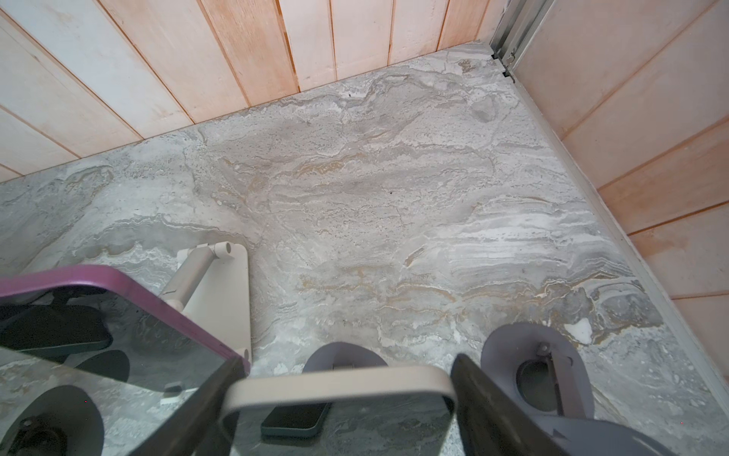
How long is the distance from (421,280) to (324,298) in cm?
9.0

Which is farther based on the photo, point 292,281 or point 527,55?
point 527,55

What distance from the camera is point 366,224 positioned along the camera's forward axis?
252 millimetres

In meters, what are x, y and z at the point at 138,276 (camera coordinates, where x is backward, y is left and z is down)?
(-0.246, 0.201, 0.047)

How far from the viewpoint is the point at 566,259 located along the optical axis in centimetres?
23.2

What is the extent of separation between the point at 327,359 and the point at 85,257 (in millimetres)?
260

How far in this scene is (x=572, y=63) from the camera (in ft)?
0.947

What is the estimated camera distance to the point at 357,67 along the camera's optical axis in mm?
317

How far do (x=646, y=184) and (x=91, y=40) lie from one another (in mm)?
540

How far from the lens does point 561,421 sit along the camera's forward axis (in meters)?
0.137

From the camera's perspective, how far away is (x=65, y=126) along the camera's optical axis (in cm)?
27.4

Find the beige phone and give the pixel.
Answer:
[375,428]

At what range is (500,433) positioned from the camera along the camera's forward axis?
6.5cm

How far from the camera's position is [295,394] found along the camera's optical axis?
2.78 inches

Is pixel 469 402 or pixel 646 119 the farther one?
pixel 646 119

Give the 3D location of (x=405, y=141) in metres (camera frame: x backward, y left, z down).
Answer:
(-0.280, -0.065, -0.085)

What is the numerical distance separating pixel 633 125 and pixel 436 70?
20.4 centimetres

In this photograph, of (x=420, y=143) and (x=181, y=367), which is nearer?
(x=181, y=367)
